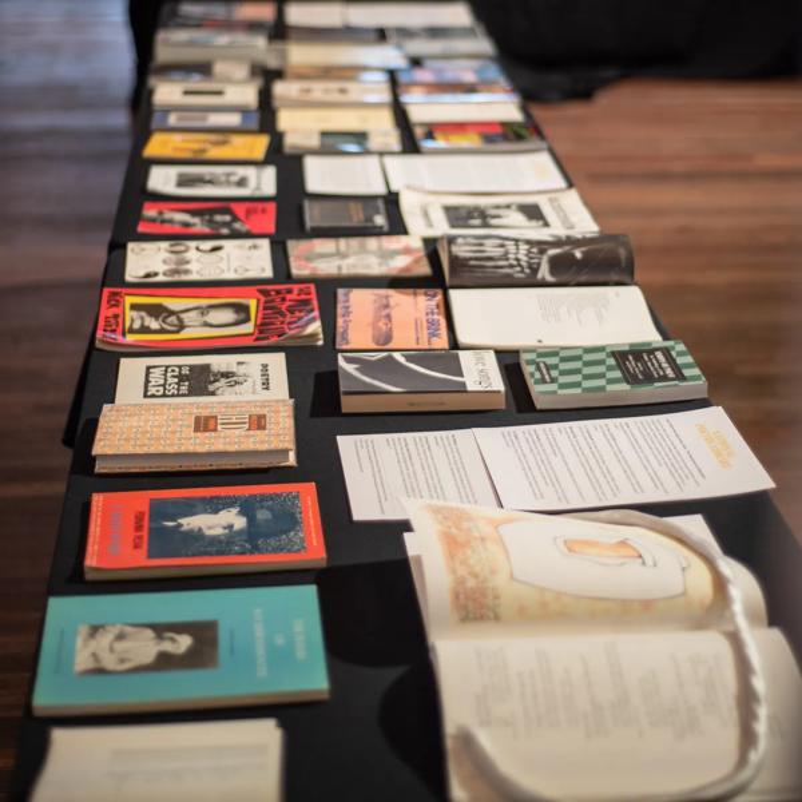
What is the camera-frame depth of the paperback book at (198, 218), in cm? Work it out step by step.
Opposite edges: (138, 218), (276, 218)
True size parallel to the image plane ≈ 25.6 cm
Size in pixels = 276 - 138 = 138 px
Focal length ≈ 1140 px
Distance from the camera = focal length * true size / size in pixels = 1140 * 25.6 / 138 = 211.5 cm
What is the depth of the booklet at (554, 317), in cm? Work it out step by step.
Opposite edges: (451, 319), (652, 315)
True size parallel to the image plane ≈ 31.6 cm
Size in pixels = sqrt((652 - 451)^2 + (319 - 315)^2) = 201 px
Distance from the camera = focal length * true size / size in pixels = 1140 * 31.6 / 201 = 179.2 cm
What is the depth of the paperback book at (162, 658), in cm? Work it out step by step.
Opposite edges: (37, 660), (324, 647)
True size parallel to the image plane ≈ 29.2 cm
Size in pixels = sqrt((324 - 37)^2 + (660 - 647)^2) = 287 px
Distance from the camera = focal length * true size / size in pixels = 1140 * 29.2 / 287 = 116.0 cm
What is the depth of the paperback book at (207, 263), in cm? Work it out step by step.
Opposite edges: (124, 263), (272, 258)
True size parallel to the image plane ≈ 25.5 cm
Size in pixels = sqrt((272 - 124)^2 + (263 - 258)^2) = 148 px
Distance from the camera = focal length * true size / size in pixels = 1140 * 25.5 / 148 = 196.4 cm
